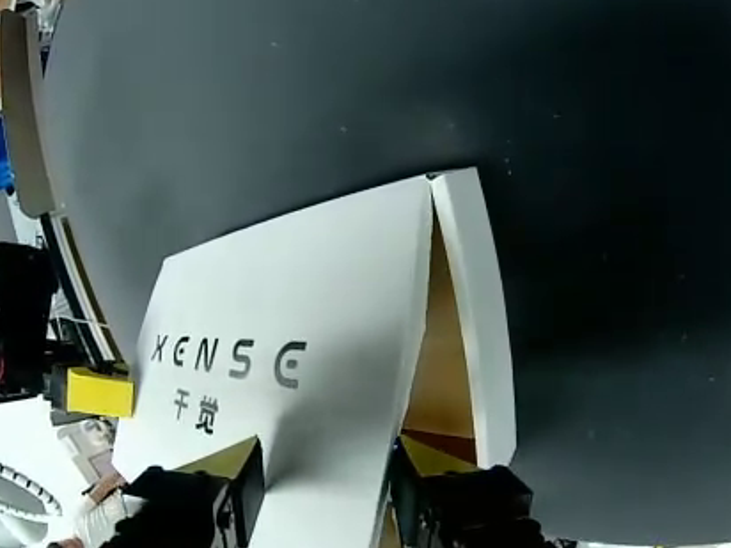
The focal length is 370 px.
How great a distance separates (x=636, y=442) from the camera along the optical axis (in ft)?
0.410

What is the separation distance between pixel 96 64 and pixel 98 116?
0.065m

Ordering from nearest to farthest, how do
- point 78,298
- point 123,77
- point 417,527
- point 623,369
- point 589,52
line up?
1. point 417,527
2. point 589,52
3. point 623,369
4. point 123,77
5. point 78,298

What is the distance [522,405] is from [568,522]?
90 millimetres

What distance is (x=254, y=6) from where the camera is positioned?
0.164 m

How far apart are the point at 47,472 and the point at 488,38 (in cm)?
370.0

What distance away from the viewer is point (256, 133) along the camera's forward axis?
0.646 ft

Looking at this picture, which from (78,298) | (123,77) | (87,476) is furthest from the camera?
(87,476)

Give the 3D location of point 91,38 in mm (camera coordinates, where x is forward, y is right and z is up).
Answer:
(289, -312, 297)

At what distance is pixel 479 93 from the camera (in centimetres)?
12.6

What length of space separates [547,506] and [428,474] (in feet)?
0.477

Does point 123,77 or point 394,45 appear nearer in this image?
point 394,45

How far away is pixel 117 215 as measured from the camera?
363mm

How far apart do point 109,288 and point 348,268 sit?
0.527 metres

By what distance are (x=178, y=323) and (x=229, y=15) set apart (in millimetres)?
192

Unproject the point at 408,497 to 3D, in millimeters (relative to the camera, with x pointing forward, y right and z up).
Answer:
(83, 12, -57)

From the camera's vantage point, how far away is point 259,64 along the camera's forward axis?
177mm

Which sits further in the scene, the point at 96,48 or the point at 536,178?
the point at 96,48

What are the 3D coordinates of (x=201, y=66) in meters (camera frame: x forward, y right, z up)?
(0.203, -0.103, 0.141)

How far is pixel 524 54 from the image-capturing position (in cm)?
11.0

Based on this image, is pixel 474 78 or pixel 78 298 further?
pixel 78 298

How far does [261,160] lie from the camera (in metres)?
0.202

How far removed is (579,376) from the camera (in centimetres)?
13.7
